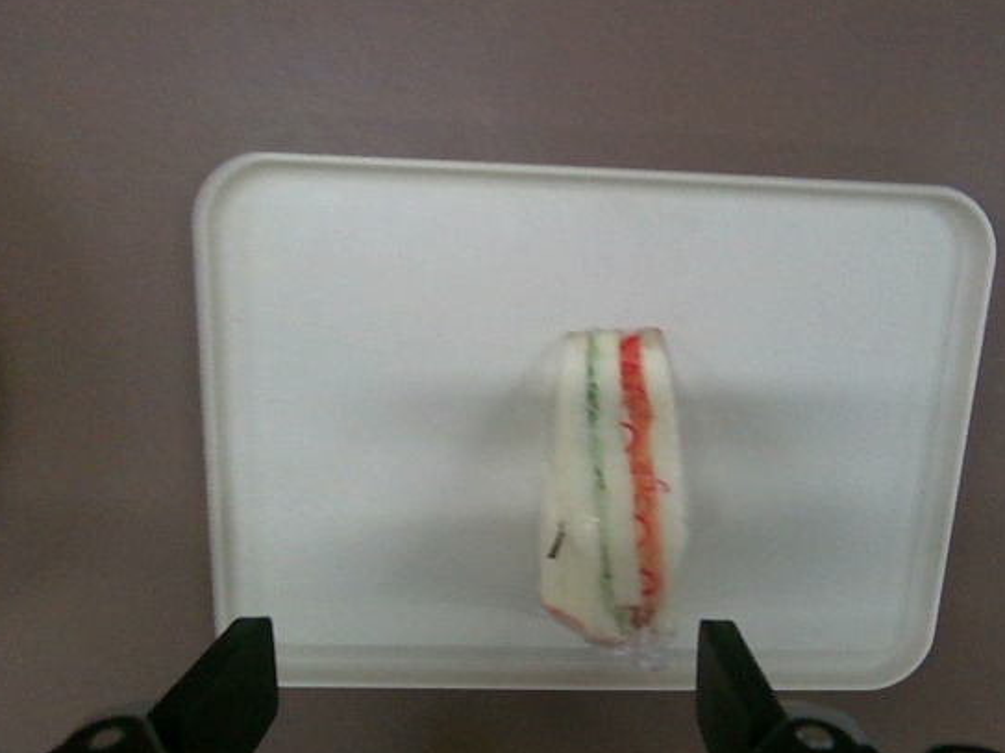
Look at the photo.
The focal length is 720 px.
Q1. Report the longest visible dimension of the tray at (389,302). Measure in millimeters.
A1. 385mm

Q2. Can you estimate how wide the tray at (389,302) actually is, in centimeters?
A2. 26.9cm

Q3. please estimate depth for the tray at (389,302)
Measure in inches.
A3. 13.6in

